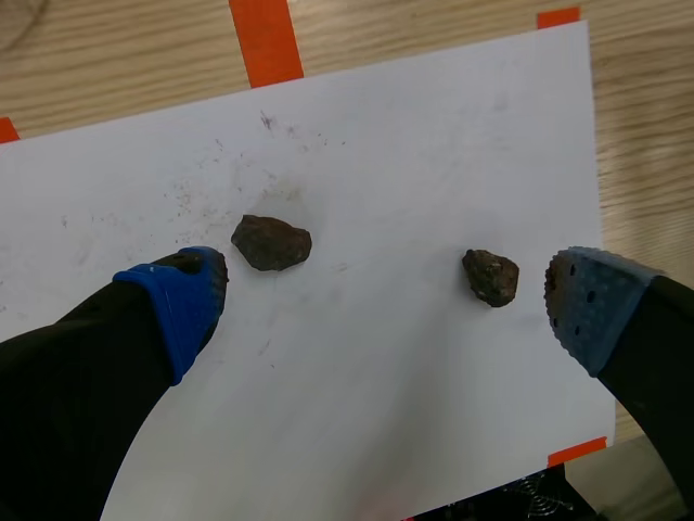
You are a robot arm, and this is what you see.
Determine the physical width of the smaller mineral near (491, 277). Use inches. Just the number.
0.8

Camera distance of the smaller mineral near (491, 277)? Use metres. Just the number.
0.171

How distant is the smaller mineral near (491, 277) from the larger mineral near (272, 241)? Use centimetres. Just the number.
8.7

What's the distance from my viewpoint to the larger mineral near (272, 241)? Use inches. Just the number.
6.1

